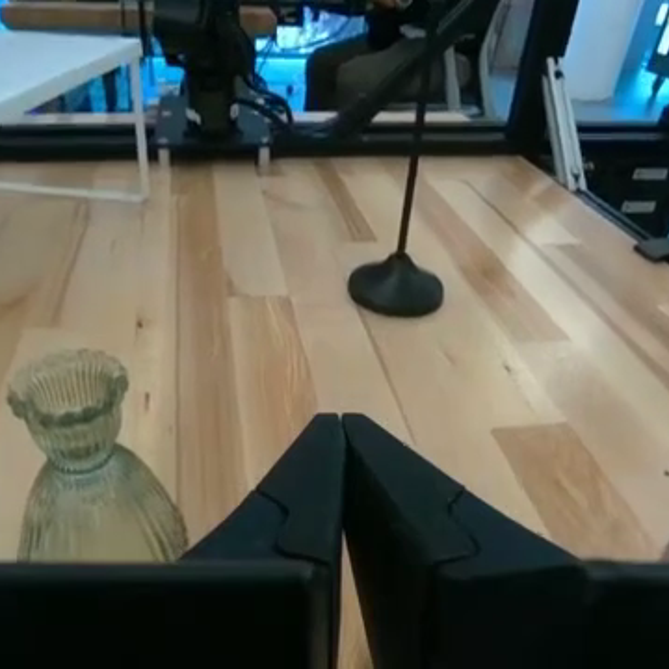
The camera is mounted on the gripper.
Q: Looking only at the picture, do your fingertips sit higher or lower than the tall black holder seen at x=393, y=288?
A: lower
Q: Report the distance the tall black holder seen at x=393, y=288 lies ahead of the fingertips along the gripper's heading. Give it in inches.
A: 12.0 in
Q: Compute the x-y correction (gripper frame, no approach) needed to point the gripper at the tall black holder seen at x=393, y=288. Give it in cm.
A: 6.0 cm to the right / 5.3 cm down
